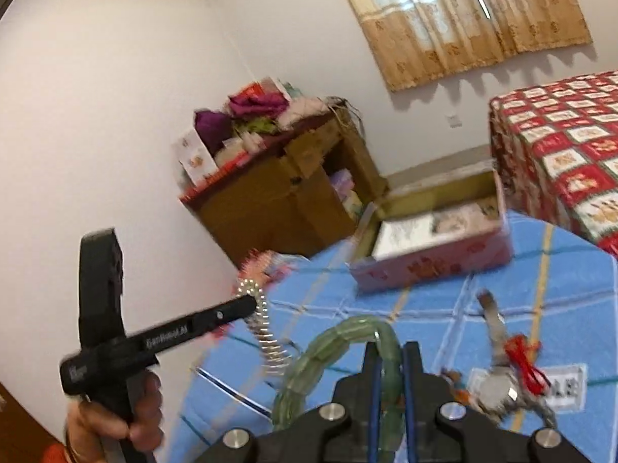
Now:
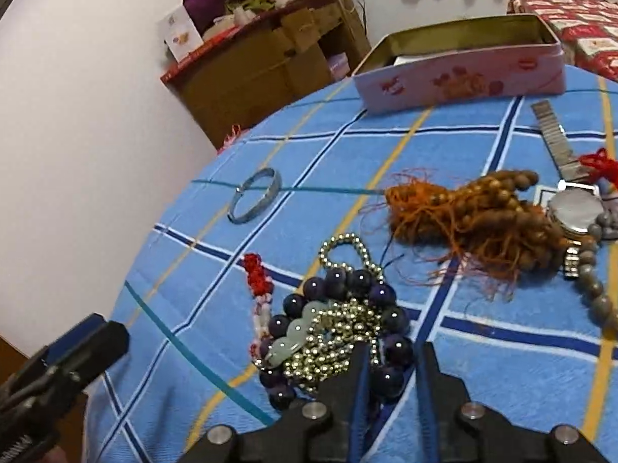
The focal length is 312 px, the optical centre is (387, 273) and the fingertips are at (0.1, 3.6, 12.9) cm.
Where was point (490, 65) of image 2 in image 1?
[448, 253]
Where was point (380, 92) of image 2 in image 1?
[369, 277]
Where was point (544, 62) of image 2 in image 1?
[490, 242]
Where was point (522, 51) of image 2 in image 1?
[471, 240]
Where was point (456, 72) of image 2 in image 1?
[423, 260]
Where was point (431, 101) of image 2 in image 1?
[407, 282]
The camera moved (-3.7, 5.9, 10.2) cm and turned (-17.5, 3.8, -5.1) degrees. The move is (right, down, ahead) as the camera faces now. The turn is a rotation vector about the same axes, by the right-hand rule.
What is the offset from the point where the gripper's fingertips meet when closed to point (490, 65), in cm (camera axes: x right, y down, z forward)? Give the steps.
Same point in image 1: (448, 253)
Lens distortion: too large to triangulate
Estimated depth ≈ 20.9 cm
Right of the camera ≈ 8.6 cm
Down from the camera ≈ -17.4 cm
Offset = (right, down, depth) - fingertips = (8.6, -17.4, 20.9) - (0.1, 3.6, 12.9) = (8.5, -21.0, 8.0) cm
If I closed now, would that point be between the fingertips? no
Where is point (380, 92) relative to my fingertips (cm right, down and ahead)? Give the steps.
Same point in image 1: (369, 277)
Lens distortion: too large to triangulate
Estimated depth ≈ 25.9 cm
Right of the camera ≈ -0.7 cm
Down from the camera ≈ -17.1 cm
Offset = (right, down, depth) - fingertips = (-0.7, -17.1, 25.9) - (0.1, 3.6, 12.9) = (-0.8, -20.7, 13.0) cm
If I closed now, would that point be between the fingertips? no
